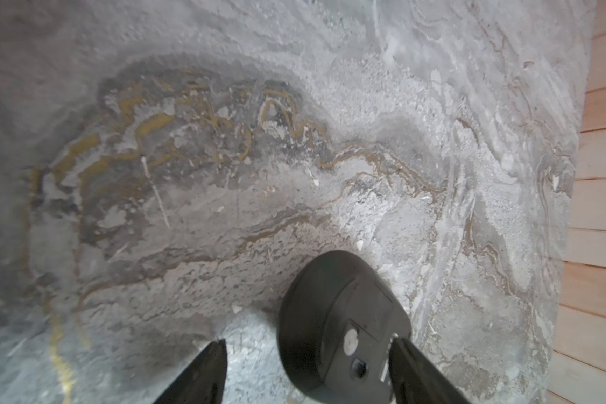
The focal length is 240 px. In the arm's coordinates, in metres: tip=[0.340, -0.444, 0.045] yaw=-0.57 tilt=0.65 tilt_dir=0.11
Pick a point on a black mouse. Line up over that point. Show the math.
Black mouse: at (342, 327)
Going straight down, the gripper lands at: (309, 347)
Error right in the image ≈ 0.014 m
Error up in the image ≈ 0.006 m
Image right, in the arm's axes = (cos(yaw), sin(yaw)) = (cos(-0.57), sin(-0.57)) = (0.842, -0.540)
Image up, in the arm's axes = (-sin(yaw), cos(yaw)) = (0.540, 0.842)
Move = error right × image right + error up × image up = 0.014 × (0.842, -0.540) + 0.006 × (0.540, 0.842) = (0.015, -0.003) m
Goal = tip + move = (0.340, -0.444) + (0.015, -0.003) = (0.355, -0.447) m
Length of the move = √(0.015² + (-0.003)²) = 0.015 m
Lined up already (within 0.02 m)? 0.015 < 0.02, so yes
